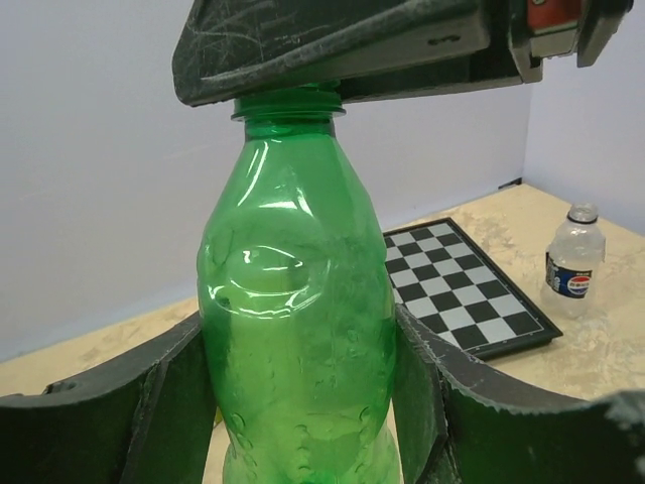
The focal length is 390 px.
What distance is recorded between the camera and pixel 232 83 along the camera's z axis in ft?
0.295

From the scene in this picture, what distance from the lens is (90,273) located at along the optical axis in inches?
25.87

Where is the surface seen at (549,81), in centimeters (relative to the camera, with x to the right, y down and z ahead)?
(41.7, -30.9, 73.3)

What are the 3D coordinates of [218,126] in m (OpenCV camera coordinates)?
(-0.176, -0.188, 0.621)

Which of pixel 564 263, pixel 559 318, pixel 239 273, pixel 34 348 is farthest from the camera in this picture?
pixel 34 348

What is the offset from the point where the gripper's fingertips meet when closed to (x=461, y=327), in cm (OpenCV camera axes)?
(17.8, 8.1, 35.6)

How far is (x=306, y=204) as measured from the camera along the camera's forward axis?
98mm

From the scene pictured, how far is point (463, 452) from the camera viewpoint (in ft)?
0.211

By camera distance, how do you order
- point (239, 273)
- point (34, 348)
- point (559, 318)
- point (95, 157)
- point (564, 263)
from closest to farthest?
1. point (239, 273)
2. point (564, 263)
3. point (559, 318)
4. point (95, 157)
5. point (34, 348)

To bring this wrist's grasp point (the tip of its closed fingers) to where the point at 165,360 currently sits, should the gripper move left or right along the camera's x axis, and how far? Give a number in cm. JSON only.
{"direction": "left", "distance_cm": 2.9}

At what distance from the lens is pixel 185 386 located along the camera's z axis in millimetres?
99

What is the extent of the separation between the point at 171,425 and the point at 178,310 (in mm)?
626

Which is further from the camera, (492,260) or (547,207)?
(547,207)

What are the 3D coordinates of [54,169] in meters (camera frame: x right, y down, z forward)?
(-0.404, -0.111, 0.573)

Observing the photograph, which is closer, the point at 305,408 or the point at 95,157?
the point at 305,408

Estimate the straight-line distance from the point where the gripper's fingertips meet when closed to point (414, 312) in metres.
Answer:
0.418

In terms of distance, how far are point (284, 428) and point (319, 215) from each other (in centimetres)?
5.9

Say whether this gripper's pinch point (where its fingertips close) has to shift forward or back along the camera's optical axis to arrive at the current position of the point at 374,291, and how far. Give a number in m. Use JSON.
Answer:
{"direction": "back", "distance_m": 0.041}

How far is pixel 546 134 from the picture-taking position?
77.7cm

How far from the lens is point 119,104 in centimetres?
56.3

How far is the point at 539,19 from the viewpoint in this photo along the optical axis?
6.1 centimetres

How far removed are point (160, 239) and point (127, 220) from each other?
6.1 centimetres

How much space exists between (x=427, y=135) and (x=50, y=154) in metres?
0.626

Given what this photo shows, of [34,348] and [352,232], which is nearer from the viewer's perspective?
[352,232]

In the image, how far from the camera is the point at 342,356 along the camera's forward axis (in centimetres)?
10.2

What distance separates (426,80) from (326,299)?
0.213 ft

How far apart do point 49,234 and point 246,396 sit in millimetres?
655
